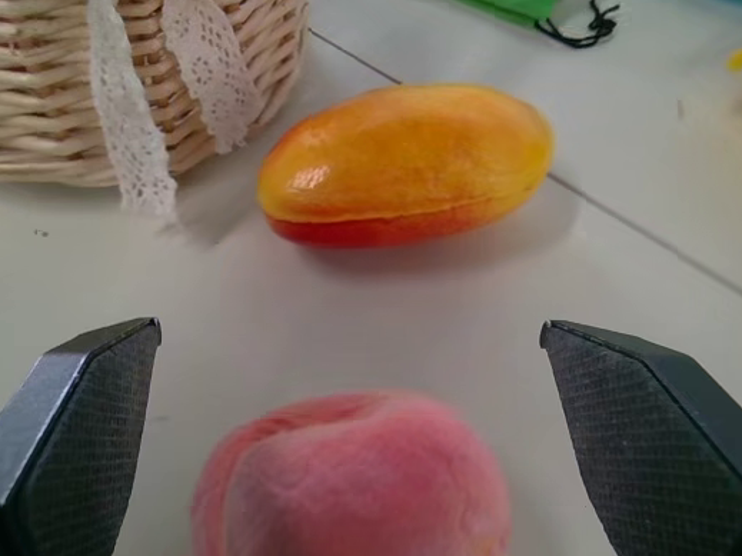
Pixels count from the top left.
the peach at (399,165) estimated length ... 4 in
